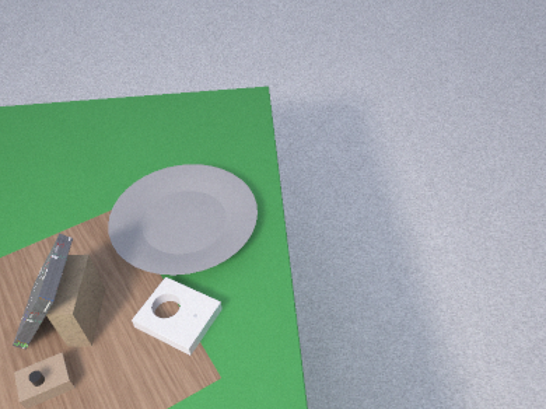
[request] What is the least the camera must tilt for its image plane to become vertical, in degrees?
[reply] ~46 degrees
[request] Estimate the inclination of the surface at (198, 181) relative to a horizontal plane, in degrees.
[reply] ~18 degrees
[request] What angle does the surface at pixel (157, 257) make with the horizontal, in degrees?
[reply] ~17 degrees
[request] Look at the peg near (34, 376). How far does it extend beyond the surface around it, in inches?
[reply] ~0.5 inches
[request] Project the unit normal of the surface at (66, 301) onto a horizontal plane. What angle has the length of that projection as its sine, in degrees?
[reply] ~1 degree
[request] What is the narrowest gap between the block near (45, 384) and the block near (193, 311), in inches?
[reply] ~4.1 inches
